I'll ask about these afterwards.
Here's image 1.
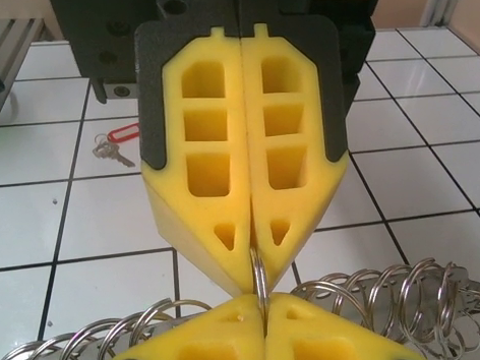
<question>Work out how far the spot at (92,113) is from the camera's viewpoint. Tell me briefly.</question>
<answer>I'd estimate 49.4 cm.</answer>
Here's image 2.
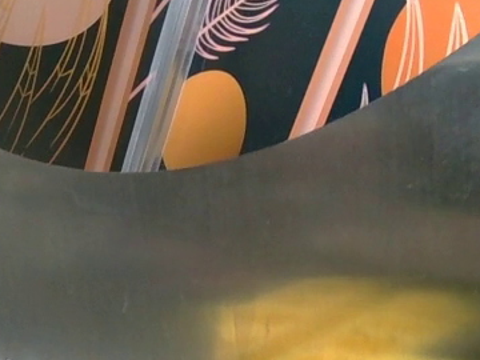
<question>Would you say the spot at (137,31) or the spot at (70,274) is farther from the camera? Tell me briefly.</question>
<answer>I'd go with the spot at (137,31).</answer>
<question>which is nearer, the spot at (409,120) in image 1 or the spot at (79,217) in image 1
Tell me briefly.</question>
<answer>Should be the spot at (79,217) in image 1.</answer>
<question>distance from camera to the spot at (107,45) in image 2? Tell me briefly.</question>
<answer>Maybe 74.0 cm.</answer>
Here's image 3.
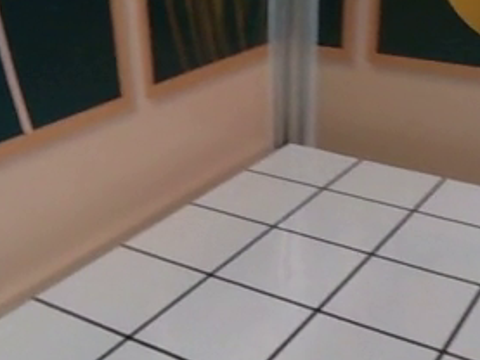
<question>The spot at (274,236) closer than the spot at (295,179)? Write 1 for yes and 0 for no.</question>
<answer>1</answer>
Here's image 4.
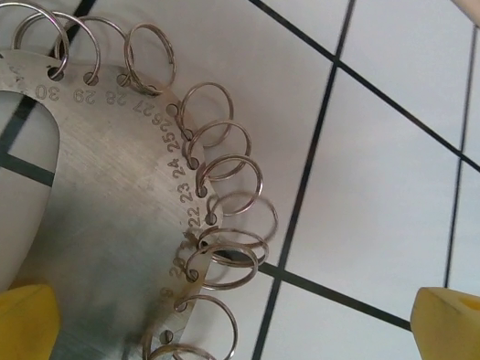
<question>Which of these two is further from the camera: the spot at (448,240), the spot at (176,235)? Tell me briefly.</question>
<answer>The spot at (448,240) is more distant.</answer>
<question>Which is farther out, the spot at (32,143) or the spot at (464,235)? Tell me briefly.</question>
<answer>It would be the spot at (464,235).</answer>
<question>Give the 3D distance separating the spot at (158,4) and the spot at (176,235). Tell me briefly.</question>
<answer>It comes to 8.2 cm.</answer>
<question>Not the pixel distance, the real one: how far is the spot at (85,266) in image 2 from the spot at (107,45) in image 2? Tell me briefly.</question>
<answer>My estimate is 68.1 cm.</answer>
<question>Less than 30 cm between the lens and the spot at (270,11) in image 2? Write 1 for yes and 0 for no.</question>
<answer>0</answer>
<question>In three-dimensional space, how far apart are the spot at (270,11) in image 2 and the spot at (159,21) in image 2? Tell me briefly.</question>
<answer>About 17.1 cm.</answer>
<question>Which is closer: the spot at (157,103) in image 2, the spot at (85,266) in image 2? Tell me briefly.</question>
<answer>Should be the spot at (85,266) in image 2.</answer>
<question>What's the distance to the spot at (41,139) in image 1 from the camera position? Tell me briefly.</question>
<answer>The depth is 45.6 cm.</answer>
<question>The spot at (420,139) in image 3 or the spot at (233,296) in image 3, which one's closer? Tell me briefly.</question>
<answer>The spot at (233,296) in image 3, I think.</answer>
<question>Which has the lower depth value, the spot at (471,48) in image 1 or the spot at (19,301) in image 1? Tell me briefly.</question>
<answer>The nearer one is the spot at (19,301) in image 1.</answer>
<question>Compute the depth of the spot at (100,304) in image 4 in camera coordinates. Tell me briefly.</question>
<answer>10.4 cm or so.</answer>
